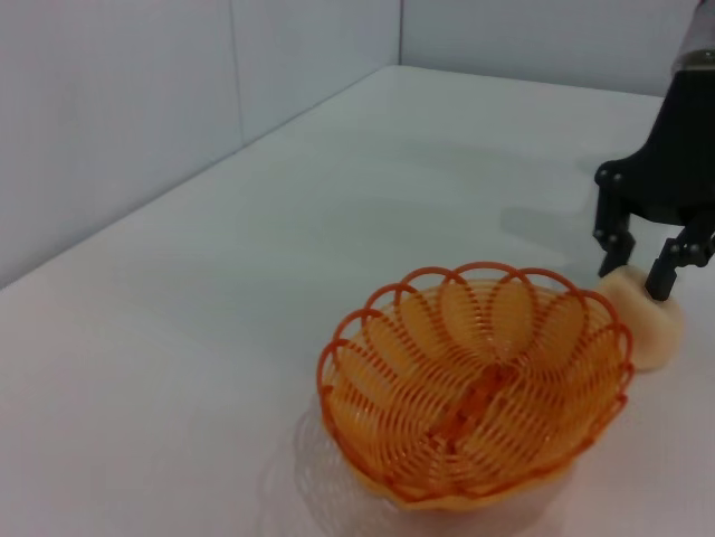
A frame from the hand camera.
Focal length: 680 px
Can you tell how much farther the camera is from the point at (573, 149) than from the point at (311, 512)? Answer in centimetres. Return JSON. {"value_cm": 37}
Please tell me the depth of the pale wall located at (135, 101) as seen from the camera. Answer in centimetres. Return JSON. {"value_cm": 52}
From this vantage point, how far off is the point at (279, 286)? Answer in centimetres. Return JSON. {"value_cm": 46}
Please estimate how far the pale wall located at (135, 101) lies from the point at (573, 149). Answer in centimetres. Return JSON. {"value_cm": 41}
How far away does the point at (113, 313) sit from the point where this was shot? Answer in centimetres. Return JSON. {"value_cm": 43}
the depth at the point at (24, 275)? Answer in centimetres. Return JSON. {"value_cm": 47}
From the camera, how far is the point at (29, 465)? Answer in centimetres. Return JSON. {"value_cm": 32}
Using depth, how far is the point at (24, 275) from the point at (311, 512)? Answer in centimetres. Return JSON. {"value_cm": 28}
